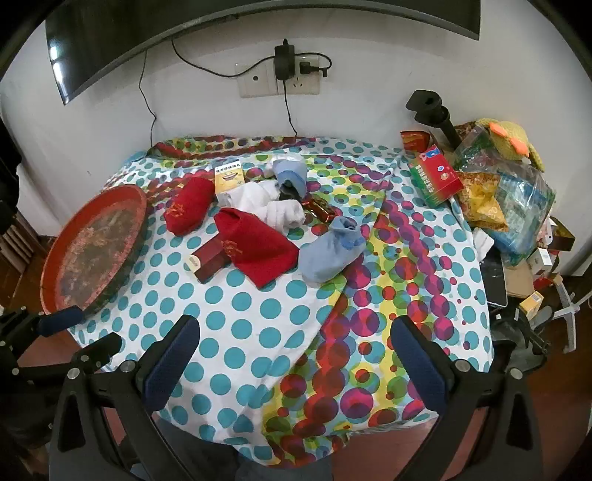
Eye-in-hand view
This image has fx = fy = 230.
camera to the spot at column 264, row 267 distance pls
Options: 1099 millimeters | 268 millimeters | 132 millimeters | 543 millimeters
268 millimeters
Camera distance of the spot at column 221, row 365?
Options: 215 millimeters | 109 millimeters
215 millimeters
Which sits in front relative to the camera, the spot at column 191, row 97 or the spot at column 412, row 402?
Options: the spot at column 412, row 402 | the spot at column 191, row 97
the spot at column 412, row 402
How far off is the spot at column 333, row 301 from whoever took this picture?
Options: 148 millimeters | 92 millimeters | 236 millimeters | 58 millimeters
236 millimeters
From the camera, how far is the spot at column 346, row 121?
Options: 128 millimeters | 426 millimeters | 233 millimeters | 70 millimeters
426 millimeters
Camera-to-spot at column 385, row 229 range?
Options: 111 millimeters | 308 millimeters | 185 millimeters
308 millimeters
